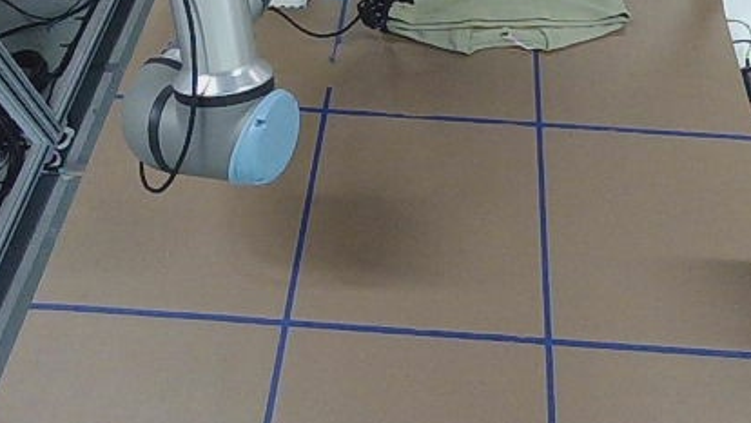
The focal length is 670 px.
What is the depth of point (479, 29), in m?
1.360
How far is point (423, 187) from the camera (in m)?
1.157
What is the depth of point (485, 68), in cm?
131.1
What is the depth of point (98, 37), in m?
2.353
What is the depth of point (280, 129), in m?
0.790
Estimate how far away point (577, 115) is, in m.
1.247
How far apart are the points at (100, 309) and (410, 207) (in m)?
0.509
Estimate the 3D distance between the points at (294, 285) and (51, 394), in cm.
37.0
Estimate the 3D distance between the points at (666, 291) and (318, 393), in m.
0.557
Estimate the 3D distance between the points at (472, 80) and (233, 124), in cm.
63.2
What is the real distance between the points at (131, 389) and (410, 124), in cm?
61.8
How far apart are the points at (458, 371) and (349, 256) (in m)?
0.248
